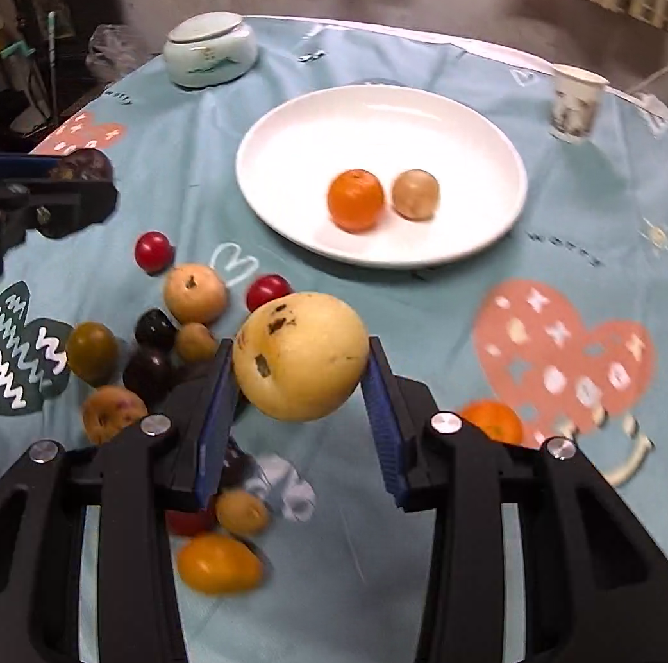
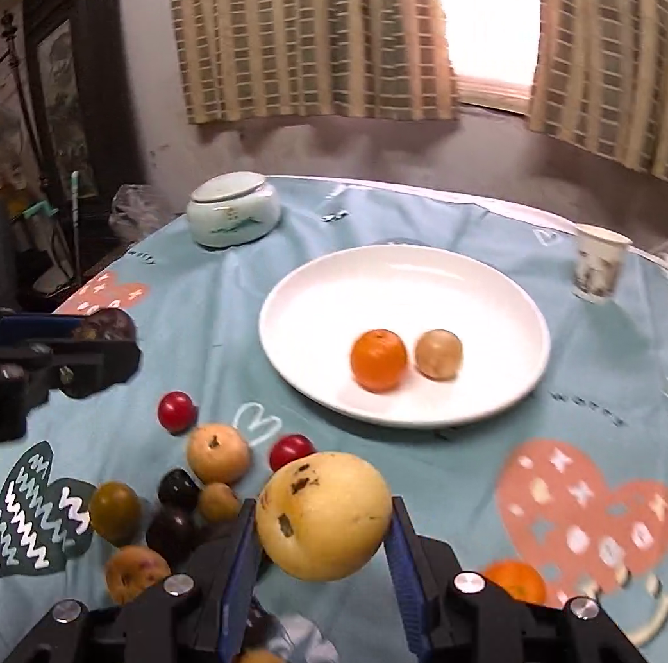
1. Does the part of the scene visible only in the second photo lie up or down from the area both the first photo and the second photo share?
up
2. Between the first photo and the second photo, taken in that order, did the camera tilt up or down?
up
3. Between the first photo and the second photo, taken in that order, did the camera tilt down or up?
up
